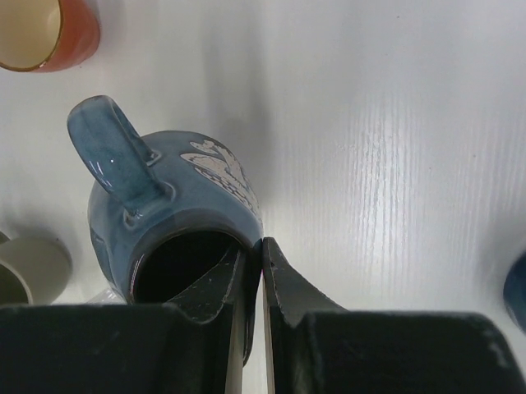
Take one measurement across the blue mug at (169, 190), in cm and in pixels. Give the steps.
True size ~ 7.1 cm
Edges: (88, 207), (244, 175)
Apparent size = sqrt((244 - 88)**2 + (207 - 175)**2) = 159 px
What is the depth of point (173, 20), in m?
0.220
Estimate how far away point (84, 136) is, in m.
0.097
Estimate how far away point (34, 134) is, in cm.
25.7
